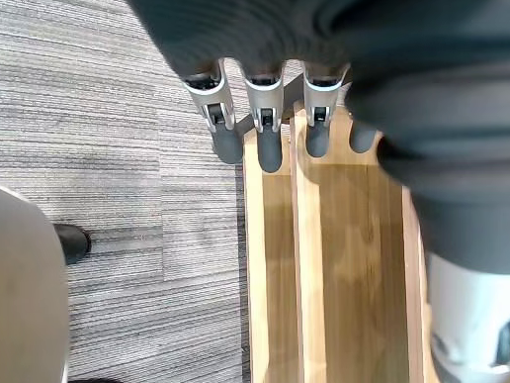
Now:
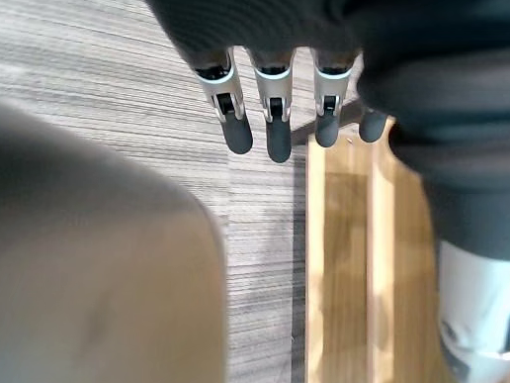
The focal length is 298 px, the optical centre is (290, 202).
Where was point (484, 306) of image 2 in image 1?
on the gripper
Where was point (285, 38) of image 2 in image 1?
on the gripper
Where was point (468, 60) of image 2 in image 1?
on the gripper
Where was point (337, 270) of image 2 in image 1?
[280, 277]
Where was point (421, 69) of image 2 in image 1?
on the gripper
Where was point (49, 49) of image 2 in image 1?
out of view
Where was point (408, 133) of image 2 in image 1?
on the gripper
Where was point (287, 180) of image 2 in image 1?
[228, 184]
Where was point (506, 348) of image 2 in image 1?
on the gripper
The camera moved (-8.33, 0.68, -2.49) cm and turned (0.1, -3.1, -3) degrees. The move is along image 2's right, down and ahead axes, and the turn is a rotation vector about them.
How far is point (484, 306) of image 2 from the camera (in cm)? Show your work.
Same point in image 1: it moves with the camera, so can't triangulate
Depth ~ 6.3 cm
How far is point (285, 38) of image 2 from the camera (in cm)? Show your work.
Same point in image 1: it moves with the camera, so can't triangulate
Depth ~ 7.8 cm
